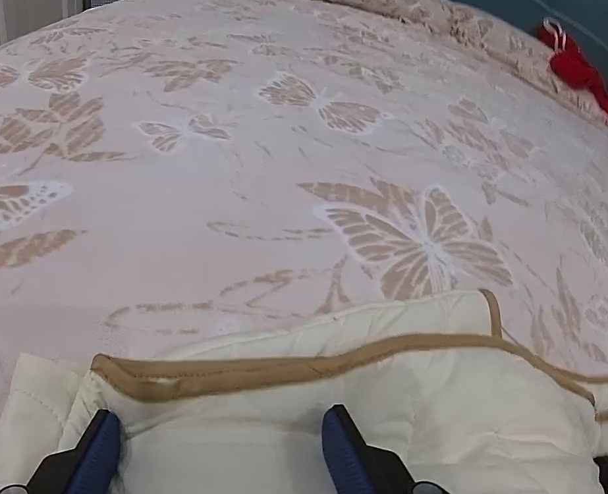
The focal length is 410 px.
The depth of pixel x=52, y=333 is 0.13 metres.
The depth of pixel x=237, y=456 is 0.11 metres.
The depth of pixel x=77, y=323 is 0.14 metres.
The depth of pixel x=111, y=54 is 0.38 metres.
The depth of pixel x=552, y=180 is 0.43 metres.
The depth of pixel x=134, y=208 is 0.20 metres.
